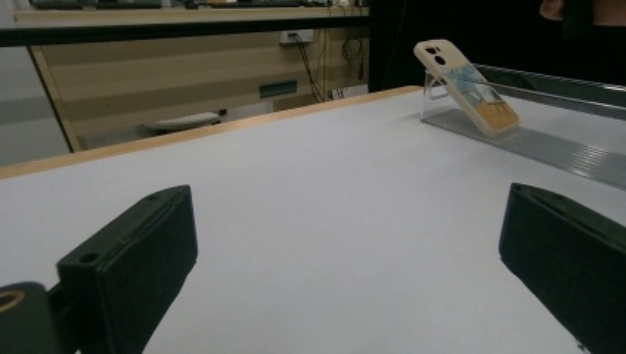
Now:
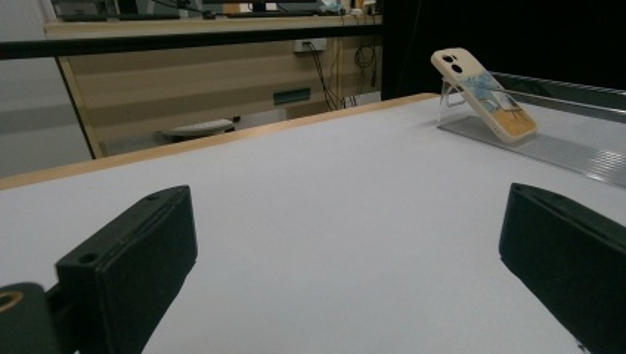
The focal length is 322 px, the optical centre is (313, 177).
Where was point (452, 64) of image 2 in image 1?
[435, 55]
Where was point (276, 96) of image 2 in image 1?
[263, 89]
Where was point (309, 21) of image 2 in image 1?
[295, 12]
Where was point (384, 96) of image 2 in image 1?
[371, 89]
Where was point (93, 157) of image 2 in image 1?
[71, 150]
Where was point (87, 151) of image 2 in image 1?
[65, 145]
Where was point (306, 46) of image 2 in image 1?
[292, 37]
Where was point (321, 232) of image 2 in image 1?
[295, 231]
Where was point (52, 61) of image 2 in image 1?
[24, 51]
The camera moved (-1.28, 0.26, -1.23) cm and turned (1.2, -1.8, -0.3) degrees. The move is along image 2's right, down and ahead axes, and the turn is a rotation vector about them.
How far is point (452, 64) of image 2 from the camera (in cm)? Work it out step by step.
Same point in image 1: (435, 55)
Lens distortion: small
Without the rotation = (435, 55) rotated by (-1.2, 1.8, 0.3) degrees = (446, 62)
Shift in x = 446 - 452 = -6 px, too small to triangulate
Depth ≈ 45.5 cm
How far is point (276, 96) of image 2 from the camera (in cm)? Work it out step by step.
Same point in image 1: (263, 89)
Lens distortion: small
Without the rotation = (263, 89) rotated by (-1.2, 1.8, 0.3) degrees = (274, 96)
Shift in x = 274 - 276 = -2 px, too small to triangulate
Depth ≈ 161.1 cm
